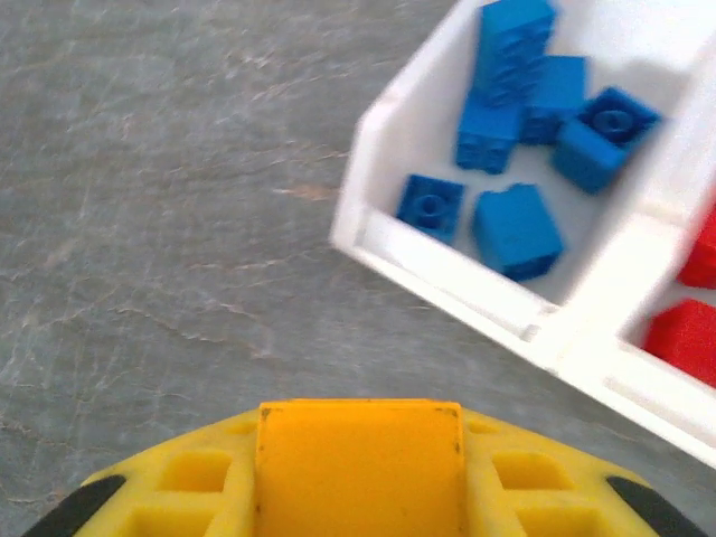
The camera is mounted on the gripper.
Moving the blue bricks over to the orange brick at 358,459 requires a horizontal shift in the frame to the left.
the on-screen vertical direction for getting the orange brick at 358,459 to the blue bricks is up
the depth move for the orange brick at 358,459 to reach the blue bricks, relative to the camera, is farther
